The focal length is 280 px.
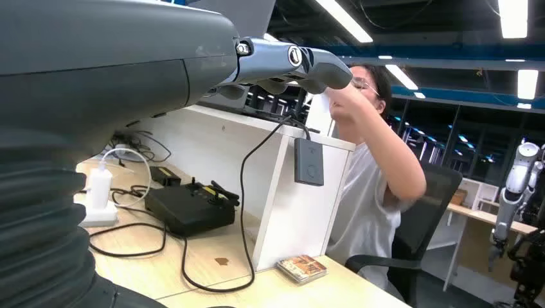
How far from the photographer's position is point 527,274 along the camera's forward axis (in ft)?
3.780

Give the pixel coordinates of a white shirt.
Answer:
(373, 193)
